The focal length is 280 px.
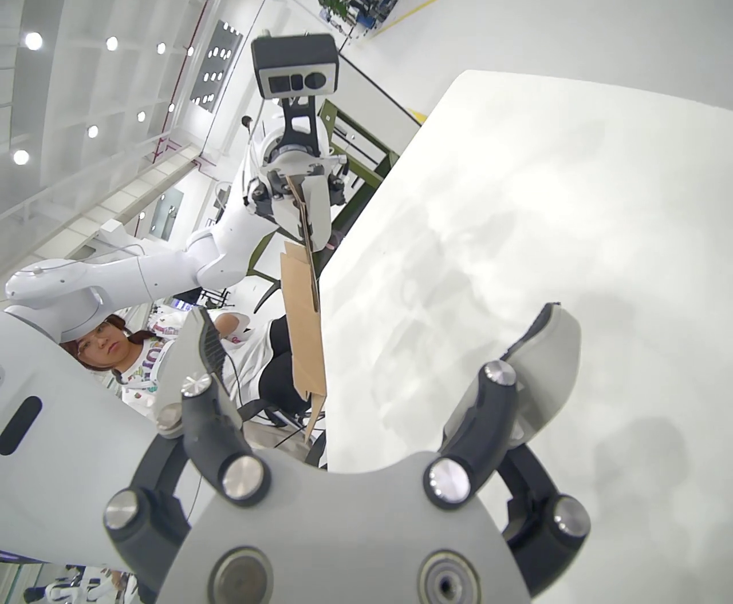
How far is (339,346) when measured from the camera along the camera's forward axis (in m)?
0.545

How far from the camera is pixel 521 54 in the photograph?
4.334ft

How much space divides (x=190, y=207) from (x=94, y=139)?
196.1cm

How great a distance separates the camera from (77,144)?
432.5 centimetres

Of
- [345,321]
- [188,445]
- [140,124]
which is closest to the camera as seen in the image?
[188,445]

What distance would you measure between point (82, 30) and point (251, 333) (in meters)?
5.759

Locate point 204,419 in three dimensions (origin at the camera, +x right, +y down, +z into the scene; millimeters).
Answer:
(-39, 34, 69)

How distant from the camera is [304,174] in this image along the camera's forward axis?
253mm

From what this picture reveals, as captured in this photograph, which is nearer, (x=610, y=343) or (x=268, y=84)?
(x=610, y=343)

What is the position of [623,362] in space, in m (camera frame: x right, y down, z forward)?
(0.190, 0.054, 0.177)

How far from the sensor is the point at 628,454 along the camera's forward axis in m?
0.156

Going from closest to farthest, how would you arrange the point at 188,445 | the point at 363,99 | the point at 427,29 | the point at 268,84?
the point at 188,445
the point at 268,84
the point at 363,99
the point at 427,29

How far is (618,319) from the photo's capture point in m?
0.189

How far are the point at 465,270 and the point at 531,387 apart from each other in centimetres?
28.7

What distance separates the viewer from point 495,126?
1.263ft

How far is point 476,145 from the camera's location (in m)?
0.409

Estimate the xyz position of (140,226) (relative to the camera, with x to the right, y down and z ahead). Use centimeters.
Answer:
(-447.0, -126.5, 548.3)

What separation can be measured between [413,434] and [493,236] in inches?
10.03

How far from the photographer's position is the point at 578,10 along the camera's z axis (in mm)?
1083

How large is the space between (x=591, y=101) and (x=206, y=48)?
792.0 centimetres

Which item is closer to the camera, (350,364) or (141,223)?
(350,364)

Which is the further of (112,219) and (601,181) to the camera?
(112,219)

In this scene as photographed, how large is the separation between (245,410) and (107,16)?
6378 mm
